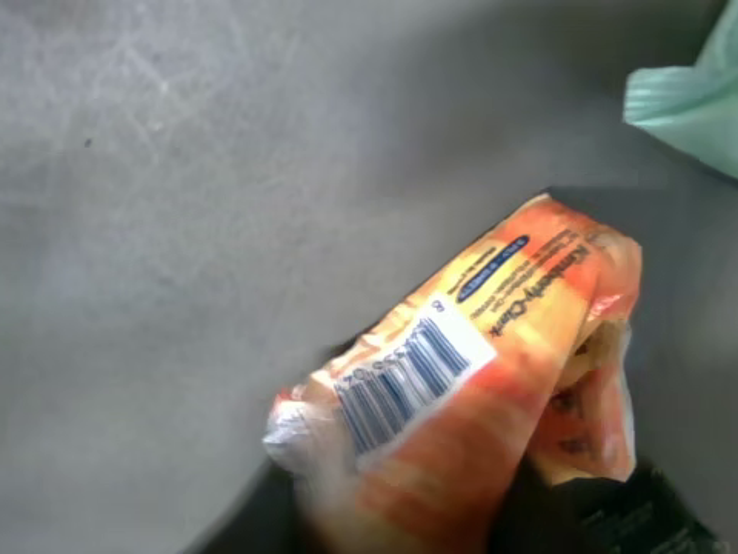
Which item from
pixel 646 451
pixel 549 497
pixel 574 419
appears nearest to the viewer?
pixel 549 497

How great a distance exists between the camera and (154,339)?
91 millimetres

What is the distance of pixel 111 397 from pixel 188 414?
0.045ft

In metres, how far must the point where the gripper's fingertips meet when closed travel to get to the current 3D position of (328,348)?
0.025

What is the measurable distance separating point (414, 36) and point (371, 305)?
0.152 ft

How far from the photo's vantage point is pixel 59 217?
8.3 cm

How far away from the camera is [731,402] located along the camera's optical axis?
10.8cm

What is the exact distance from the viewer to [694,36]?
0.082 meters

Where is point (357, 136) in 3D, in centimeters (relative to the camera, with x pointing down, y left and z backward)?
(-2.3, 0.2, -8.3)

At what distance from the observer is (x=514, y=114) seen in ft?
0.274

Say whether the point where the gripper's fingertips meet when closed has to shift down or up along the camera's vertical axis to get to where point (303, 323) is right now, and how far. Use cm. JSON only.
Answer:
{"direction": "up", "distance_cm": 2.5}

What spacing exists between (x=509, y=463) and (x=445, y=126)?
0.054 metres

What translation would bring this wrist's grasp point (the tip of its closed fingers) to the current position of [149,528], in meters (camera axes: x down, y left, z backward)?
(0.017, 0.051, -0.008)

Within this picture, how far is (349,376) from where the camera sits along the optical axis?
0.075 metres

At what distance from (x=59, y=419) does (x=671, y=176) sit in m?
0.122

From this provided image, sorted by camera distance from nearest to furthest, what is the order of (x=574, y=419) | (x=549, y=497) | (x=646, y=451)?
(x=549, y=497) → (x=574, y=419) → (x=646, y=451)

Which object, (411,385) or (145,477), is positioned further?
(145,477)

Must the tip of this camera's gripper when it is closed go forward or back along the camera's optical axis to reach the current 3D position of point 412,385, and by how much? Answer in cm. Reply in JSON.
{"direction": "back", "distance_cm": 2.5}

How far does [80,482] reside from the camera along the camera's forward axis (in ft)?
0.324

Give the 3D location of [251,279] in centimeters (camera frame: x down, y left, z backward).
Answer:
(0.0, 2.0, -8.9)

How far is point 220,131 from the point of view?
81 millimetres

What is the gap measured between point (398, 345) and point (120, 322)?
0.050 m

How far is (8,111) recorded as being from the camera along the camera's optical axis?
77 millimetres

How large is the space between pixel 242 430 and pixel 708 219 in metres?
0.101

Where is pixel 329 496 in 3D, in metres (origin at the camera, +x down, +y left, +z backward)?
(0.029, 0.005, -0.068)

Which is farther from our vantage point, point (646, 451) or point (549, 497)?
point (646, 451)
